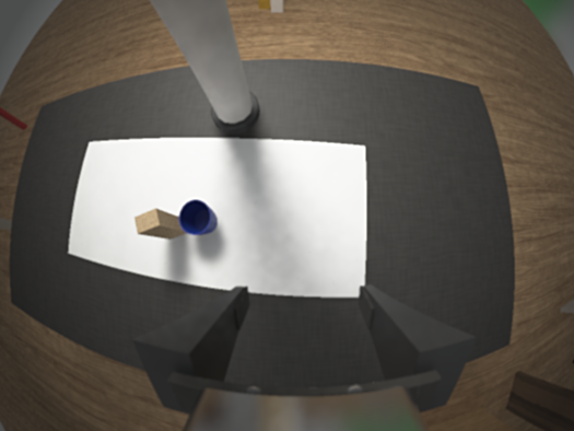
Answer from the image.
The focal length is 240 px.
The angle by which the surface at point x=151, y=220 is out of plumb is 89°.
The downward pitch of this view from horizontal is 81°.
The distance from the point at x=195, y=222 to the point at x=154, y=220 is 9.8 centimetres.
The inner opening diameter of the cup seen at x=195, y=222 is 5.0 centimetres.
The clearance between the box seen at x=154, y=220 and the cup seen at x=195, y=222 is 0.9 centimetres.
